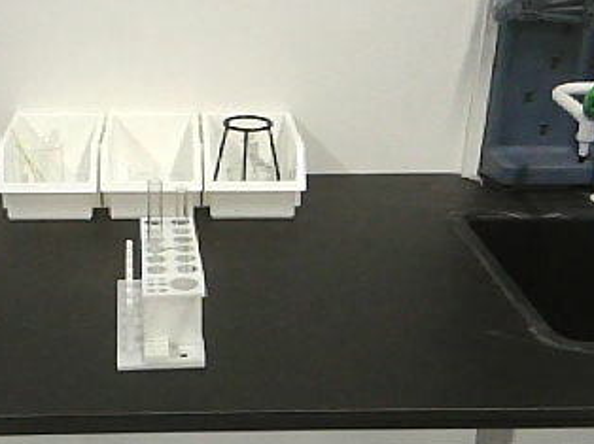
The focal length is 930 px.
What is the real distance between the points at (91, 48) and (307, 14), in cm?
35.8
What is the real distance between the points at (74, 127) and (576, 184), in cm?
83.8
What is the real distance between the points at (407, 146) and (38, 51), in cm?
64.6
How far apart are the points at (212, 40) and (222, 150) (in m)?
0.180
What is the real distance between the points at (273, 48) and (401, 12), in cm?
21.7
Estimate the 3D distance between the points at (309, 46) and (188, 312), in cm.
68.2
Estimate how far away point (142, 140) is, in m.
1.581
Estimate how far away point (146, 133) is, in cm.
157.4
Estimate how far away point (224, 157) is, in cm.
157.3
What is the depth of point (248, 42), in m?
1.529
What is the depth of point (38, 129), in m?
1.573
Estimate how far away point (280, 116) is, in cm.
156.8
